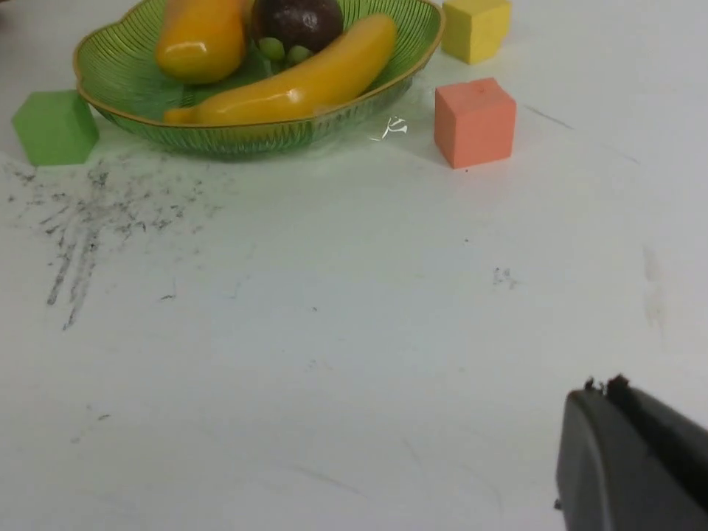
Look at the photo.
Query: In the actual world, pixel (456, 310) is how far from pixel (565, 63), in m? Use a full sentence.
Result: From pixel (456, 310) to pixel (565, 63) it is 0.257 m.
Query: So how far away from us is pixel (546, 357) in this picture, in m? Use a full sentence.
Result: The distance from the camera to pixel (546, 357) comes out to 0.283 m.
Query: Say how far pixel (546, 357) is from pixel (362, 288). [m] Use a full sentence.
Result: As the crow flies, pixel (546, 357) to pixel (362, 288) is 0.091 m.
